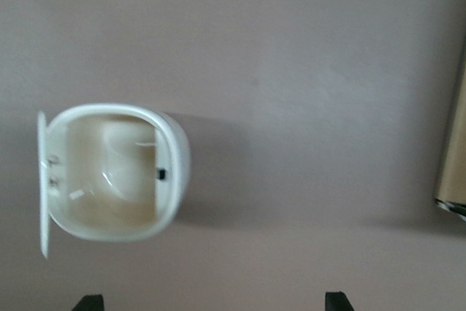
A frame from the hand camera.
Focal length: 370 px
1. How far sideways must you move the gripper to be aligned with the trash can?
The arm's lateral step to align the jaws with the trash can is 14.1 cm left.
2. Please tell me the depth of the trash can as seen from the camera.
From the lens, the trash can is about 46.3 cm away.
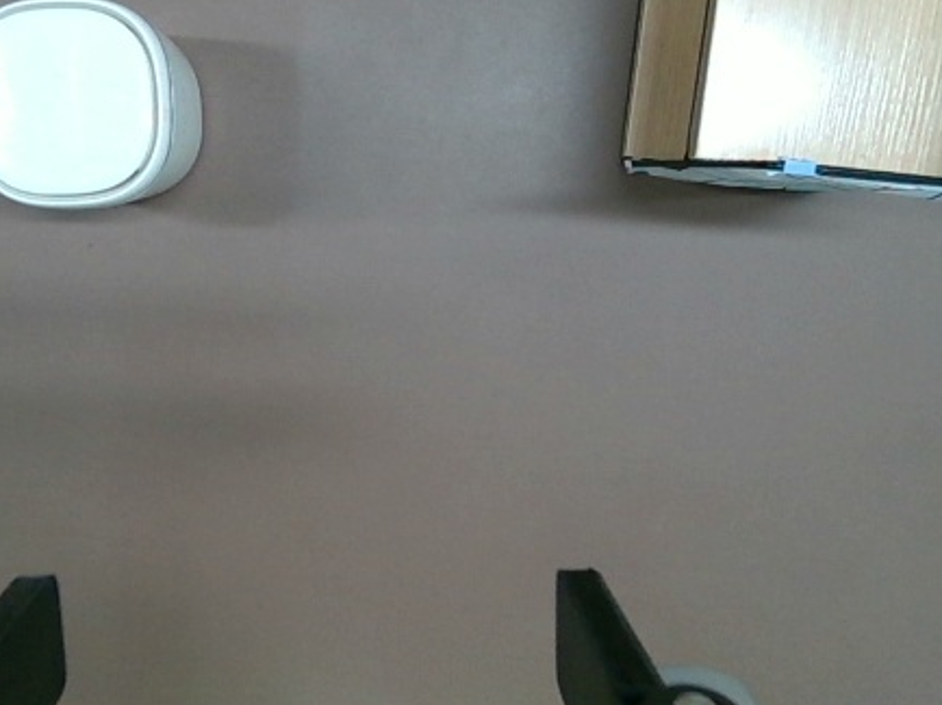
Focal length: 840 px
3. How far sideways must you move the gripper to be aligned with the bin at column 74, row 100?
The arm's lateral step to align the jaws with the bin is 17.6 cm left.
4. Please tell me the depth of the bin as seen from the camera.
From the lens, the bin is about 52.0 cm away.
